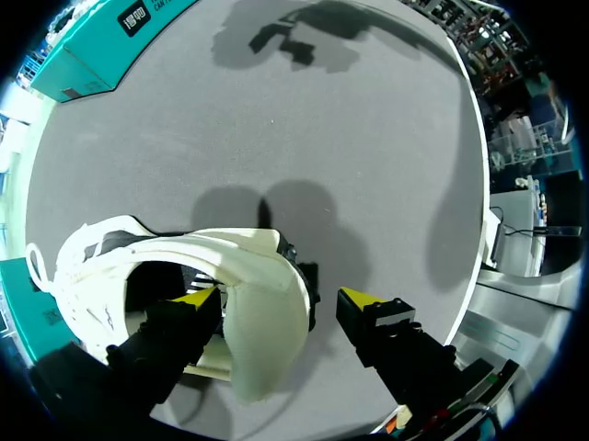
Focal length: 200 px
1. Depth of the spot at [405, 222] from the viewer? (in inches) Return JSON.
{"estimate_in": 7}
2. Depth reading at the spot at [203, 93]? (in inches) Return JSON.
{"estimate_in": 6}
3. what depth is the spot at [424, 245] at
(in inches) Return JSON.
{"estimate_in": 7}
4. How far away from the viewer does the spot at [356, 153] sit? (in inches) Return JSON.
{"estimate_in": 7}
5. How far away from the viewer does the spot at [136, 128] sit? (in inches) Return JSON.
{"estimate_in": 6}
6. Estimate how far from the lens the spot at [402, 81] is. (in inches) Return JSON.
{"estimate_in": 7}
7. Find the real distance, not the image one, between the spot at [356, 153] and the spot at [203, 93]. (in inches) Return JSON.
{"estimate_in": 7}
